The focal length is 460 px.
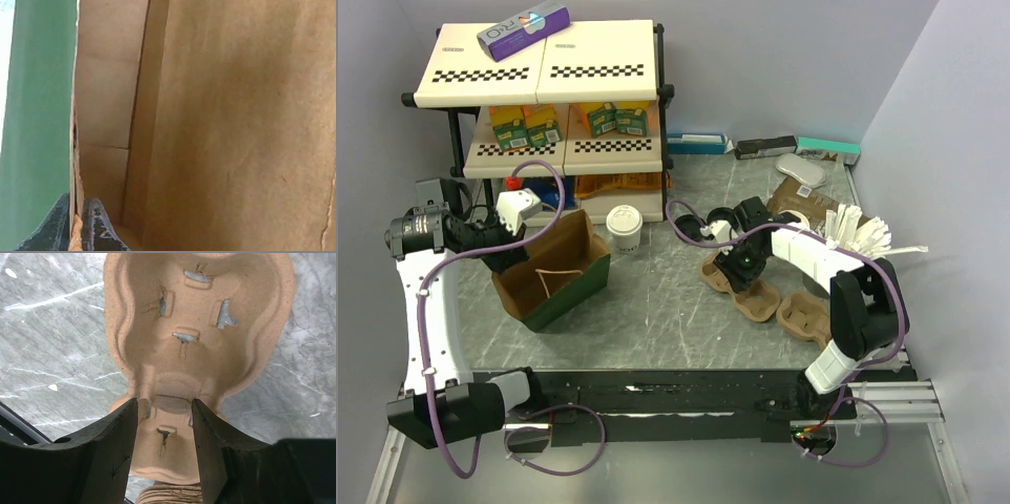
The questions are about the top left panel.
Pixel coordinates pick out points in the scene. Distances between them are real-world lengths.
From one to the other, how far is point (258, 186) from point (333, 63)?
0.212 ft

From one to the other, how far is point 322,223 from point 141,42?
0.725 feet

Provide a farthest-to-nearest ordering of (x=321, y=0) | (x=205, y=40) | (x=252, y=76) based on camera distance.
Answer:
(x=205, y=40) → (x=252, y=76) → (x=321, y=0)

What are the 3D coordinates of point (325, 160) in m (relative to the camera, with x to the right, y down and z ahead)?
(0.062, 0.014, 0.194)

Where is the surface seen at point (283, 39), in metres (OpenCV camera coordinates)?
(0.051, -0.038, 0.218)

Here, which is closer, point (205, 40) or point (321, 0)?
point (321, 0)

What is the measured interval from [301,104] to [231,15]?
7.4cm

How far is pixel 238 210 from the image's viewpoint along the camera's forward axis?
0.24 meters

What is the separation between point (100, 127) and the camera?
0.37 metres

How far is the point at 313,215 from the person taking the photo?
0.20 meters

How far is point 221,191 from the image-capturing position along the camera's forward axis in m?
0.25

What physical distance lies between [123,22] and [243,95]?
15.6cm

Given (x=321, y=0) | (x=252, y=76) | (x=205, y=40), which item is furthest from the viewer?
(x=205, y=40)

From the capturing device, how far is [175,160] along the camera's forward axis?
0.30 m

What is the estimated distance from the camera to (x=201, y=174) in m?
0.27

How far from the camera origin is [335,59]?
0.638 feet

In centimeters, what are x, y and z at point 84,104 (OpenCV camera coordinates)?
(-6.7, -1.7, 36.7)

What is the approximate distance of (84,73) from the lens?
1.200 ft

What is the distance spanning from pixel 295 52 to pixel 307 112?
0.03m

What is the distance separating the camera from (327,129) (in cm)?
19.4

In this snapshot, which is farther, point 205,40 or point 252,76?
point 205,40
